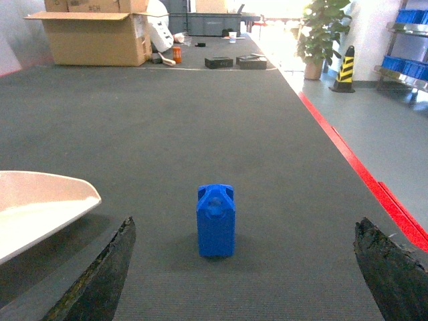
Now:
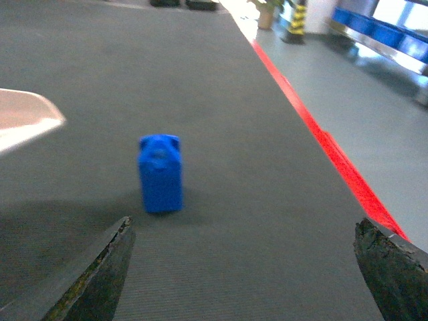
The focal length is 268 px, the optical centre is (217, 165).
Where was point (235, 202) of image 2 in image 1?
[286, 250]
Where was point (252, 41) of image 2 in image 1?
[299, 94]
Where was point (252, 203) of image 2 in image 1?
[303, 253]
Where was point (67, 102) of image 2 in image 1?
[135, 153]
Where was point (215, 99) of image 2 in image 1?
[265, 150]
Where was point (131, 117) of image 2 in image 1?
[188, 166]
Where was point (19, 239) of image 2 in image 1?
hidden
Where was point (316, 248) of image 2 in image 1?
[373, 305]
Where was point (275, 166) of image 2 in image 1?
[326, 216]
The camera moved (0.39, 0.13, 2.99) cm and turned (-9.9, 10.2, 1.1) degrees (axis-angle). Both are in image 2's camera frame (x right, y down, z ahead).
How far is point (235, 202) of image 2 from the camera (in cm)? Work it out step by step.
In image 1: (286, 250)
Lens distortion: small
With the camera's turn undone = (286, 250) rotated by (9.9, -10.2, -1.1) degrees = (236, 199)
Shift in y = 199 − 202 = -3 px, too small to triangulate
Depth ≈ 34.7 cm
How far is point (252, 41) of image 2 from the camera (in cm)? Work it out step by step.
In image 1: (299, 94)
Lens distortion: small
With the camera's turn undone = (299, 94) rotated by (9.9, -10.2, -1.1) degrees = (251, 44)
Shift in y = 44 − 41 = 3 px, too small to triangulate
Depth ≈ 93.5 cm
